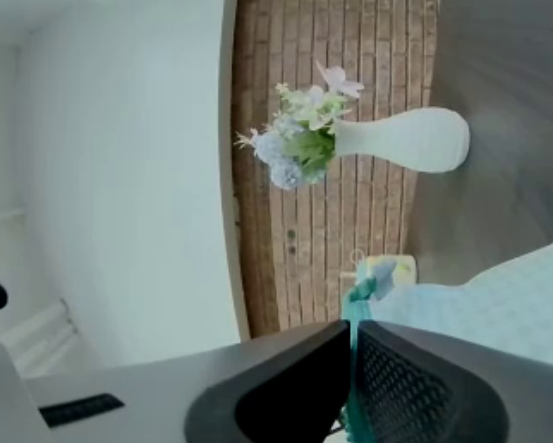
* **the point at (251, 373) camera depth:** 0.07 metres
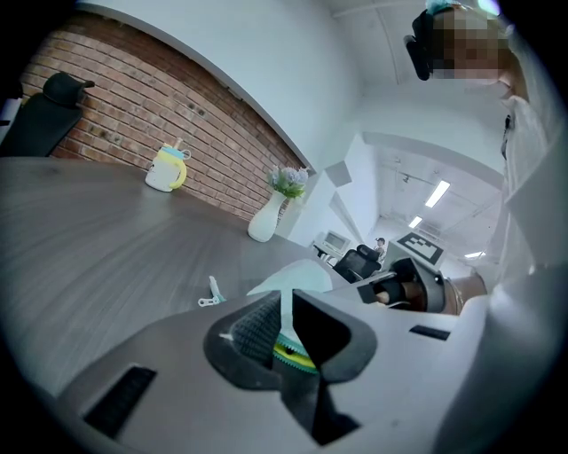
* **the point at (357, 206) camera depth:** 2.63 metres
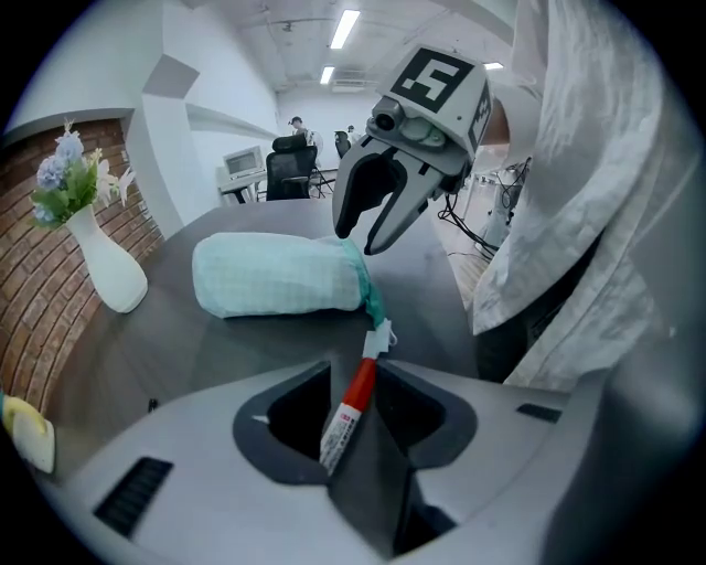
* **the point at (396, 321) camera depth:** 0.17 metres
